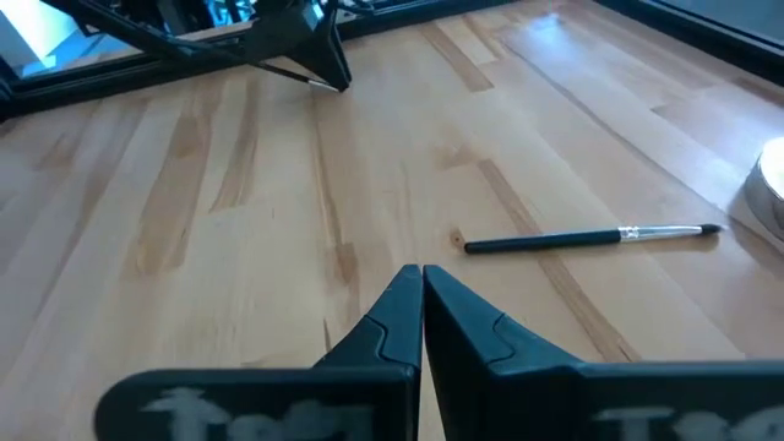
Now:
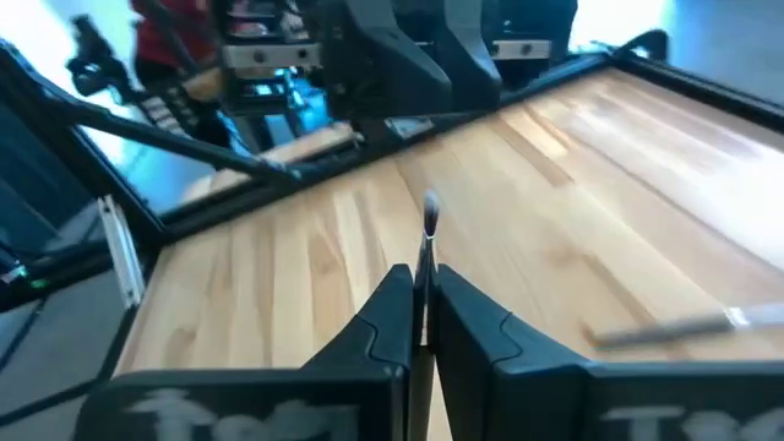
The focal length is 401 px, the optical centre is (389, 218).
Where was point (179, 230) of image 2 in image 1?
[35, 101]
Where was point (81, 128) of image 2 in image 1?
out of view
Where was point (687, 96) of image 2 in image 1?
[637, 19]
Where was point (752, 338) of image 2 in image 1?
[638, 251]
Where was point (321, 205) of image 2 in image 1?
[207, 95]
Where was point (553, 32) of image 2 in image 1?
moved
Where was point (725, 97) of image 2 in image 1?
[675, 18]
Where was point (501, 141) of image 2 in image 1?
[430, 46]
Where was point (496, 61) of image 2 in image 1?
out of view
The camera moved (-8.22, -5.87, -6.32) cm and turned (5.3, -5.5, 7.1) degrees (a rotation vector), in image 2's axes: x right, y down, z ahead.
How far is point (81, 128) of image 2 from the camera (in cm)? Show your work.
In image 1: out of view, so can't triangulate
Depth ≈ 49.0 cm
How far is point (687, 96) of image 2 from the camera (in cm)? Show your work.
In image 1: (637, 19)
Lens distortion: small
Corrected for the turn = (637, 19) rotated by (-5.3, 5.5, -7.1) degrees = (655, 21)
Parallax in y = 21 - 96 = -75 px
Pixels from centre = 21 - 218 = -197 px
Depth = (focal length × move down - pixels from centre × move ahead) / parallax = (401 × (-5.87) - (-197) × (-6.32)) / (-75) = (-2353.87 - 1245.04) / (-75) = -3598.91 / (-75) = 48.0 cm
